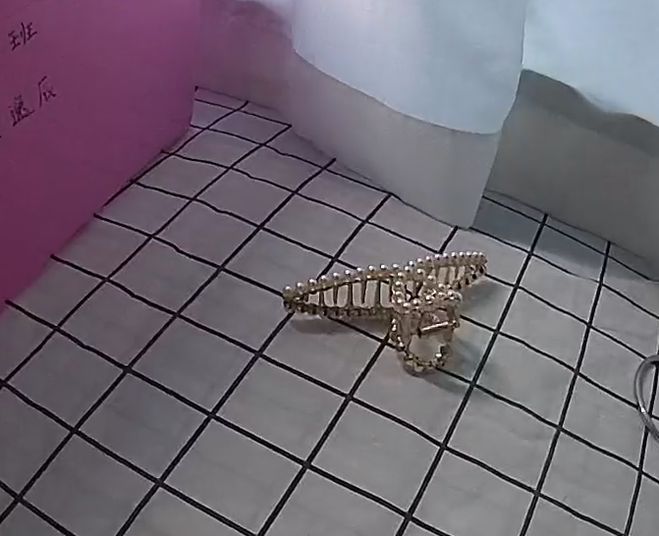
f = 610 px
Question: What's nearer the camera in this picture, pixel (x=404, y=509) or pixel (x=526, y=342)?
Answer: Pixel (x=404, y=509).

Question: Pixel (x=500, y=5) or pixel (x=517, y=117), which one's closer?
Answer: Pixel (x=500, y=5).

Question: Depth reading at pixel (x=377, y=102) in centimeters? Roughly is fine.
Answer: 35cm.

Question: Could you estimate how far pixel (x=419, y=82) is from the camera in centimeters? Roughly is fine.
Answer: 32cm.

